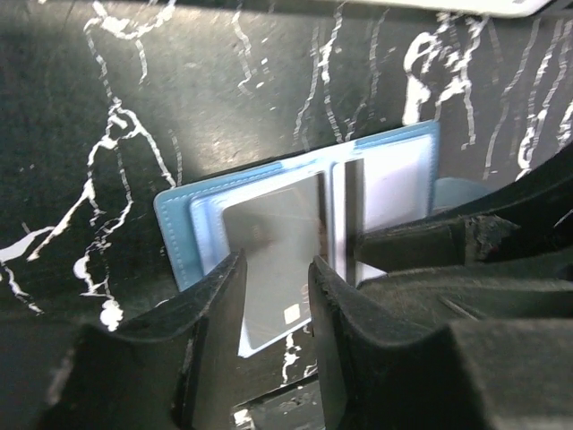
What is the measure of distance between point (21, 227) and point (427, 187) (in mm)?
202

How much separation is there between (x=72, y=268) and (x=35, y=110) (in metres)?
0.059

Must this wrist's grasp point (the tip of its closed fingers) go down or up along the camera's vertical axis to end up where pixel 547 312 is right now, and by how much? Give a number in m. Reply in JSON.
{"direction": "down", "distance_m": 0.020}

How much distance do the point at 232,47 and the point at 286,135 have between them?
0.144ft

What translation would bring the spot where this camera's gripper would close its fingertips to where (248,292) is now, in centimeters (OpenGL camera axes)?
(-1.3, -1.7, -2.0)

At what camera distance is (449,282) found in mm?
144

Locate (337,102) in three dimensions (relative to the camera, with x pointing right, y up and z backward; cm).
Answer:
(2.7, 5.4, -16.6)

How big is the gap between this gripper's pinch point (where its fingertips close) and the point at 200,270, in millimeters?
36

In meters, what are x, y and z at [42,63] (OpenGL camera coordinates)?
(-0.074, 0.048, -0.108)

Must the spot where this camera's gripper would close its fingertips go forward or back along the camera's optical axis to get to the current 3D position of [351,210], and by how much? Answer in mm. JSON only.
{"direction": "forward", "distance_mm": 37}

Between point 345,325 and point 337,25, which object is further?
point 337,25

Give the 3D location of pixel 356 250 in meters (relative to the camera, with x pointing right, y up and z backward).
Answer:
(0.041, -0.018, -0.188)

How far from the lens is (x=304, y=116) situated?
161 millimetres

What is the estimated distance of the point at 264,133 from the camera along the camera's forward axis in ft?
0.505

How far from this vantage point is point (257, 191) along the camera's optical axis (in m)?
0.153

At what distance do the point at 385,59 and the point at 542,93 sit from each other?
0.157 meters

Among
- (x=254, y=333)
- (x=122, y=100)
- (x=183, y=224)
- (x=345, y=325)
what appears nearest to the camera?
(x=345, y=325)

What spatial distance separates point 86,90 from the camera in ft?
0.380

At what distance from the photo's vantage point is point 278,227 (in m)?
0.165

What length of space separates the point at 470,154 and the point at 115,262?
22.4cm

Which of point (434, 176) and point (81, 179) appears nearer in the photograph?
point (81, 179)

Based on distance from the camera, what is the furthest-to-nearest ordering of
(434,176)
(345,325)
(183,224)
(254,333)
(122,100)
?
(434,176), (254,333), (183,224), (122,100), (345,325)

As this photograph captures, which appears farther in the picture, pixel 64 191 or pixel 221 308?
pixel 64 191

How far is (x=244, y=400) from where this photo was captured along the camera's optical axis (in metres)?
0.220

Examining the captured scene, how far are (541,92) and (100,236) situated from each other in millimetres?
296

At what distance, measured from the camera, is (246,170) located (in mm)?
155

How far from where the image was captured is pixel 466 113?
8.49 inches
